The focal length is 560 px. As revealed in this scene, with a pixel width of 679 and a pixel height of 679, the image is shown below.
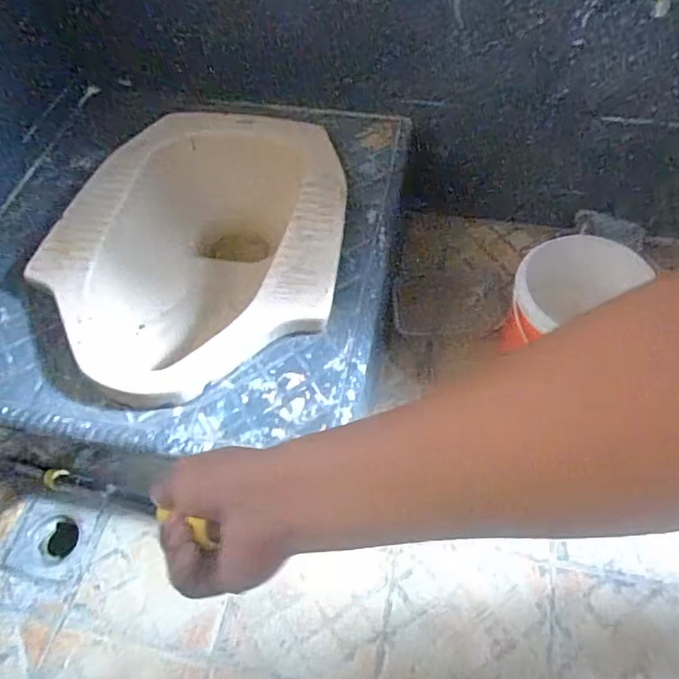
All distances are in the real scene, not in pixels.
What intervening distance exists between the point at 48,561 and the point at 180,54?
763mm

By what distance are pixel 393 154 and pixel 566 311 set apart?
14.82 inches

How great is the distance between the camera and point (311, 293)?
0.693 meters

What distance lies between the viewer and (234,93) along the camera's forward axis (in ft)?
3.089

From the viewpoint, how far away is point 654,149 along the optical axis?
36.06 inches

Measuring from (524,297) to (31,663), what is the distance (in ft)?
2.581

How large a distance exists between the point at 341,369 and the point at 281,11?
54.2 centimetres

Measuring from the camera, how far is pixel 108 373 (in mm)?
644

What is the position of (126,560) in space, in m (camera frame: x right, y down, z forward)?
(-0.286, 0.296, 0.758)

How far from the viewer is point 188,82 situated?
0.915 meters

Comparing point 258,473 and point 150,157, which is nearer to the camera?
point 258,473

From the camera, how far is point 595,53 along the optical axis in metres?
0.808

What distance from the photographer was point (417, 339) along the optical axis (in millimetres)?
929

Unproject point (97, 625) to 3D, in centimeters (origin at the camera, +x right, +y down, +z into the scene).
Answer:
(-30.8, 36.5, 72.0)

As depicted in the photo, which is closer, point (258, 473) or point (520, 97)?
point (258, 473)

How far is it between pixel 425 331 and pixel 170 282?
41.2 cm

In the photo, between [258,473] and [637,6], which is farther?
[637,6]

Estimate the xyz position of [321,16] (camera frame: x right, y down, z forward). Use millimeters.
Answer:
(-27, -479, 836)

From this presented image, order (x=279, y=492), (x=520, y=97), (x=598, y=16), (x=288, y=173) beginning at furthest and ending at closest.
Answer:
(x=288, y=173), (x=520, y=97), (x=598, y=16), (x=279, y=492)

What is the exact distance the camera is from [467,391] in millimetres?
273

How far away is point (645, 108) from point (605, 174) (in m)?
0.121

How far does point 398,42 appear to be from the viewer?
33.57 inches

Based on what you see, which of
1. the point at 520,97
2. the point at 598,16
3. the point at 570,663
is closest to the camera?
the point at 570,663
